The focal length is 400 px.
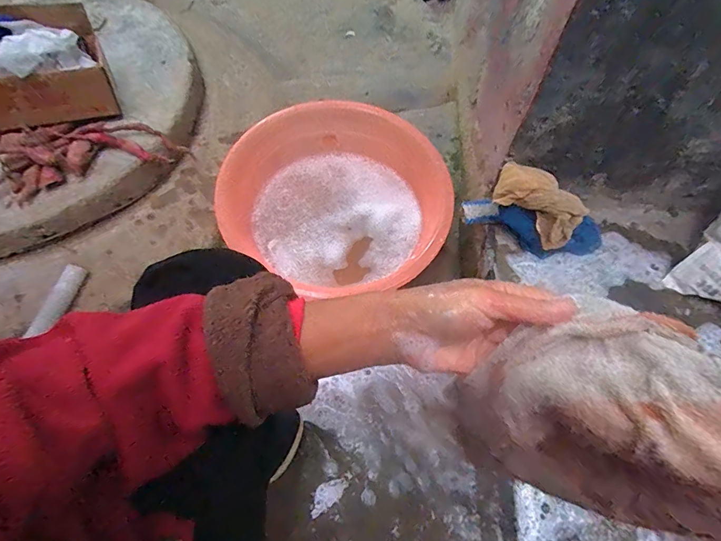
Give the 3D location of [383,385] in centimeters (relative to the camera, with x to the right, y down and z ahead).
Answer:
(4.4, 21.3, 75.6)

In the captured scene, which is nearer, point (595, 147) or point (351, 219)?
point (595, 147)

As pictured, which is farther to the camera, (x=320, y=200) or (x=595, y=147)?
(x=320, y=200)

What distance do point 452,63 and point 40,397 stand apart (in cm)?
120.0

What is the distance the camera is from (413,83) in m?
1.144

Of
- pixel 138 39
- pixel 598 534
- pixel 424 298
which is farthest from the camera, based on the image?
pixel 138 39

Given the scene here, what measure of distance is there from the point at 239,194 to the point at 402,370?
0.475 meters

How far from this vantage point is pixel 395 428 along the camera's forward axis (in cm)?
71.9

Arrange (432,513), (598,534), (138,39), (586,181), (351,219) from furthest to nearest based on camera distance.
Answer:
(138,39) > (351,219) > (586,181) > (432,513) > (598,534)

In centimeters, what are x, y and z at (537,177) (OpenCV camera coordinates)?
(29.0, -15.2, 64.9)

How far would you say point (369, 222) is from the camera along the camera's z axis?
2.816 ft

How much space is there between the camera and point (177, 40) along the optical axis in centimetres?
93.3

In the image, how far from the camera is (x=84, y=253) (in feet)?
2.560

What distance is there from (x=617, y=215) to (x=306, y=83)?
0.832 m

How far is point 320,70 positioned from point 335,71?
0.177ft

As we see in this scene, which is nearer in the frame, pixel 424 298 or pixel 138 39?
pixel 424 298

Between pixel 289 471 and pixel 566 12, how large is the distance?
2.592 ft

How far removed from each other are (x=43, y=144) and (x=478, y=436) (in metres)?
0.934

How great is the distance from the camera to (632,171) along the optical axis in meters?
0.705

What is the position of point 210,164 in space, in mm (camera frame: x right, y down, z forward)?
(-332, -235, 907)

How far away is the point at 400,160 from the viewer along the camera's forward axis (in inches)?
35.38

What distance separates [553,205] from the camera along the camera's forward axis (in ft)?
2.136

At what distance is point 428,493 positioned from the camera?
66.5cm
